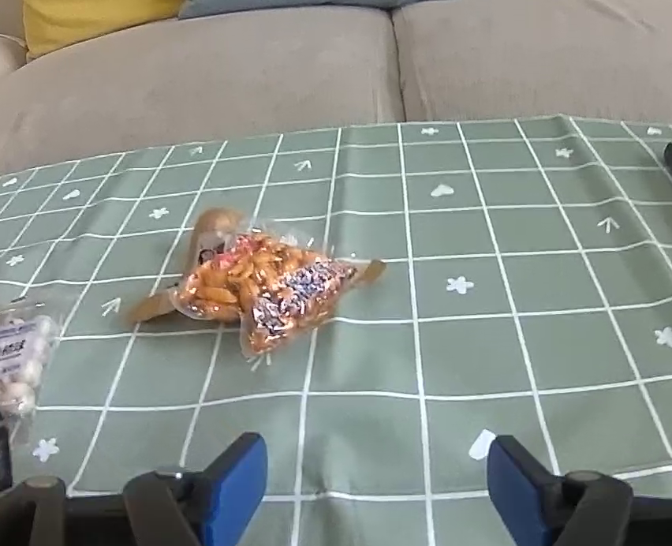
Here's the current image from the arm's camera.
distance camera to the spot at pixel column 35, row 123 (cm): 59.4
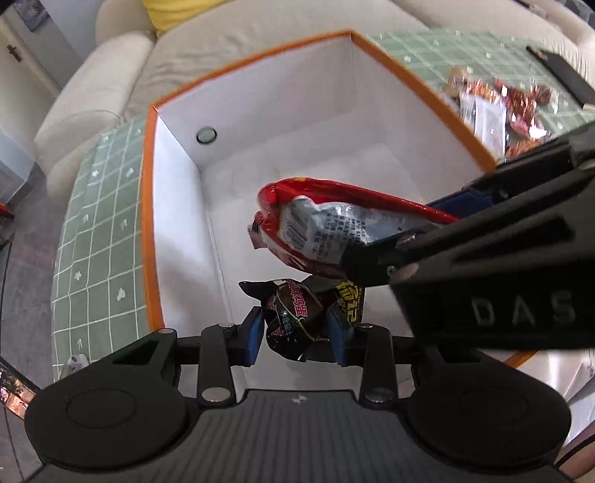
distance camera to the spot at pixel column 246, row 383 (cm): 21.4
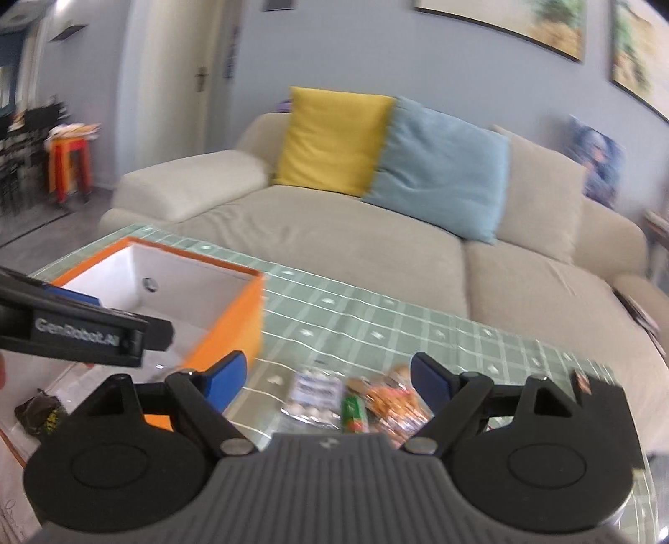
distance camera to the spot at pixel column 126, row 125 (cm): 170.7
